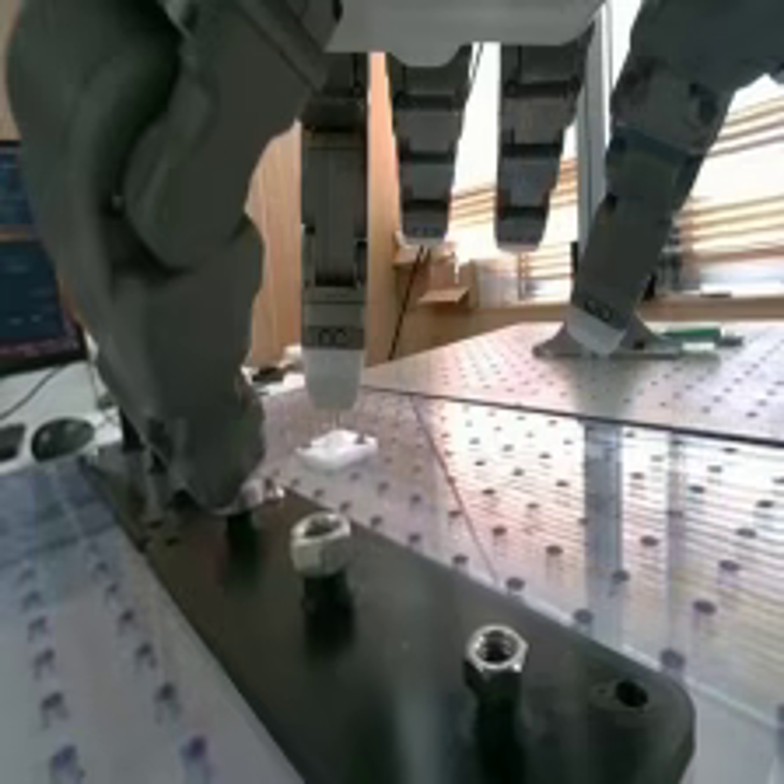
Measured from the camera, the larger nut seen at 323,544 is 5.7 in away.
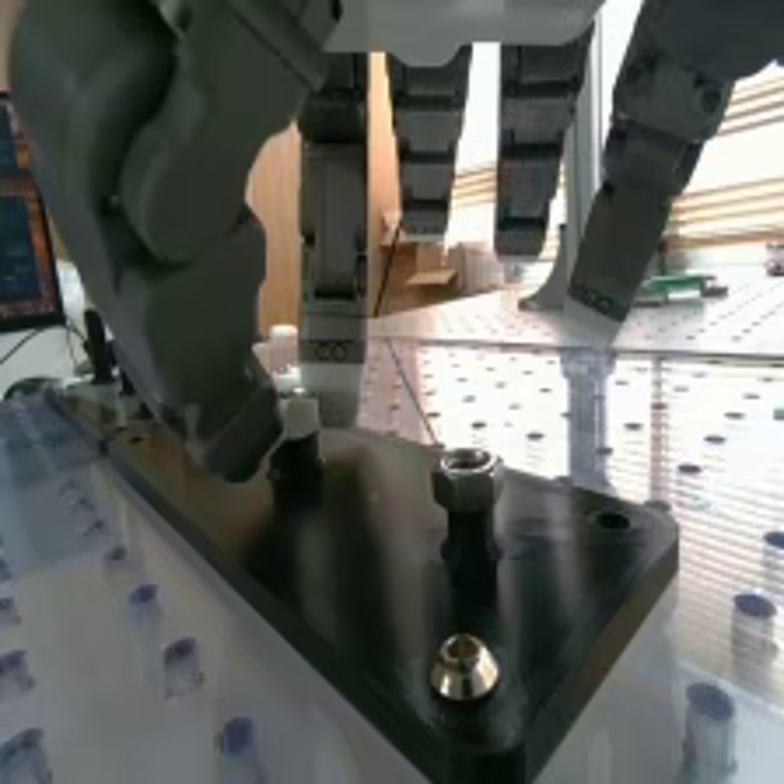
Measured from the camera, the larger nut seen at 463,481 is 3.5 in away.
